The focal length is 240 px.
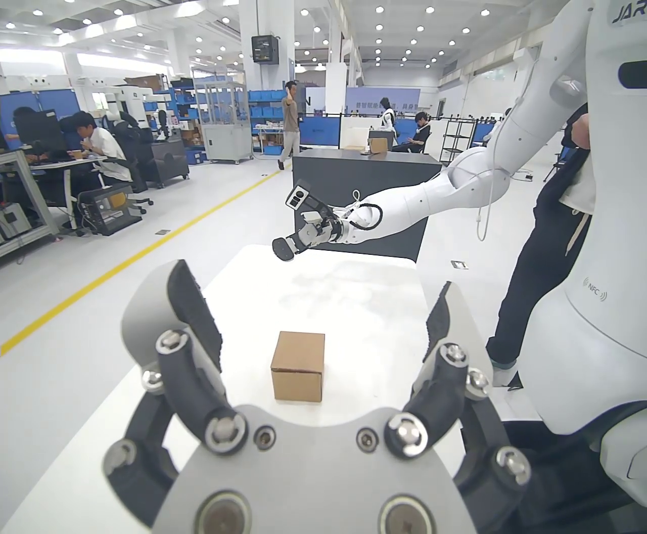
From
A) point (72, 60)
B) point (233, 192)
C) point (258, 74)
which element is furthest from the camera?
point (258, 74)

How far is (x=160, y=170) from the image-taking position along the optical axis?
3.86 meters

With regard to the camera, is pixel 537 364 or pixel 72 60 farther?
pixel 72 60

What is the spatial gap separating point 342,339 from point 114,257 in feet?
8.05

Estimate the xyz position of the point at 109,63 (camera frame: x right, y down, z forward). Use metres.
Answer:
(-5.030, -5.055, 5.305)

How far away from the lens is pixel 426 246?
7.679ft

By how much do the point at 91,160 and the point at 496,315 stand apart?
12.491 ft

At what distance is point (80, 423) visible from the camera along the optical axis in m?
0.95

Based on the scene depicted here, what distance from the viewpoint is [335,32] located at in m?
5.94

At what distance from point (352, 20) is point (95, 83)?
6375 millimetres

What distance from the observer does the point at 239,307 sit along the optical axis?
608 millimetres

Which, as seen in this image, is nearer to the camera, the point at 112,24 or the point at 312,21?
the point at 112,24

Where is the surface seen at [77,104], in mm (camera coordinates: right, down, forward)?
(-5005, -3485, 4571)

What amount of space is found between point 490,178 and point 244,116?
717.5 cm

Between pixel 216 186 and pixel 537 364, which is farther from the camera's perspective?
pixel 216 186

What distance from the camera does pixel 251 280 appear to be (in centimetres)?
69.9

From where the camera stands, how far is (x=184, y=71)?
244.68 inches

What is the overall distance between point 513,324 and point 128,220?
3546 mm

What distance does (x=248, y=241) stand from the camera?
237.6cm

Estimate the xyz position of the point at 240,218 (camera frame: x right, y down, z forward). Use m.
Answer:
(-0.903, -0.620, 2.891)

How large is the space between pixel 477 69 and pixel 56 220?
8.69 m

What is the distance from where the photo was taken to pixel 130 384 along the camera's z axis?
0.43m

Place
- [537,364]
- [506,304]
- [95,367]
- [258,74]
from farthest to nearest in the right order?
1. [258,74]
2. [95,367]
3. [506,304]
4. [537,364]
